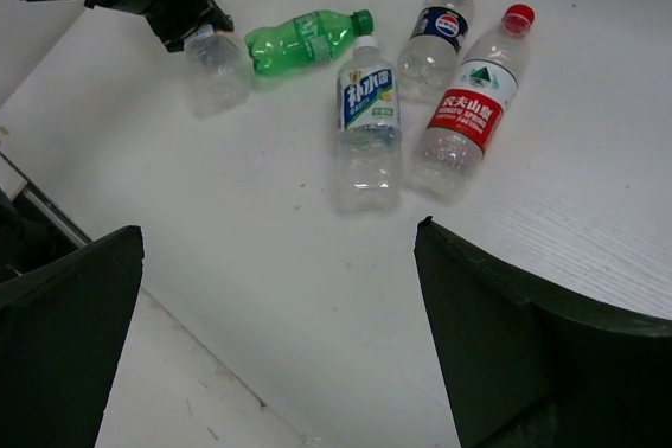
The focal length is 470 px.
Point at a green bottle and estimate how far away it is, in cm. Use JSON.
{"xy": [314, 38], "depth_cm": 56.1}
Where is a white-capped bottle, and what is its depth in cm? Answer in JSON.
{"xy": [368, 98], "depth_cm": 48.7}
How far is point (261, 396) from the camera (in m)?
0.468
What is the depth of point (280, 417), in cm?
45.5
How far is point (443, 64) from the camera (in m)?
0.498
